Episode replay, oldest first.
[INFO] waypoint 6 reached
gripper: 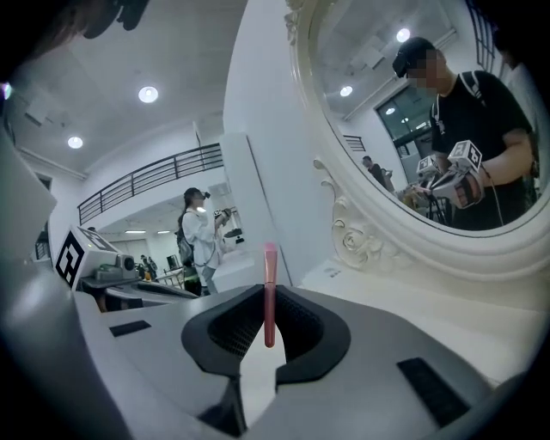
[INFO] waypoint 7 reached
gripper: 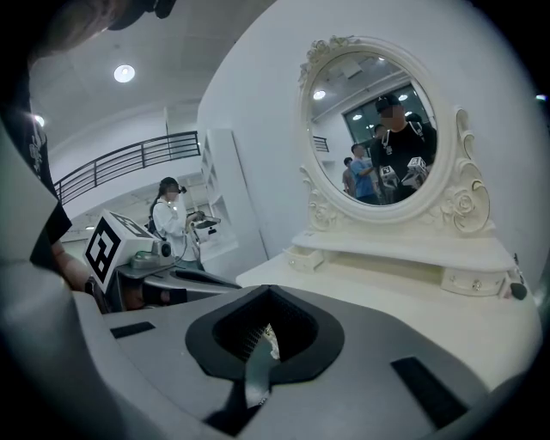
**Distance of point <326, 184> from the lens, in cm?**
49.8

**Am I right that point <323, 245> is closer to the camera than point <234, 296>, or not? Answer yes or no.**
No.

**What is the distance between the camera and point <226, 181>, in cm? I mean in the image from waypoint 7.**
111.6

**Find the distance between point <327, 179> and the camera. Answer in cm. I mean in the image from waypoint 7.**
51.4

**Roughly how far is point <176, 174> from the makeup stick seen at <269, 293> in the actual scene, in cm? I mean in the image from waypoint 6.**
422.7

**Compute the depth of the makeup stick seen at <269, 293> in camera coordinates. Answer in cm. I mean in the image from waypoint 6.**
10.2

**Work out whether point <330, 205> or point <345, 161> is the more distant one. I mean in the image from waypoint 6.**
point <330, 205>

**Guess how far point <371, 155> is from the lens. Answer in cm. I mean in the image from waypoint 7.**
36.0

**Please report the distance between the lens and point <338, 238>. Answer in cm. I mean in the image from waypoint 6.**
34.7

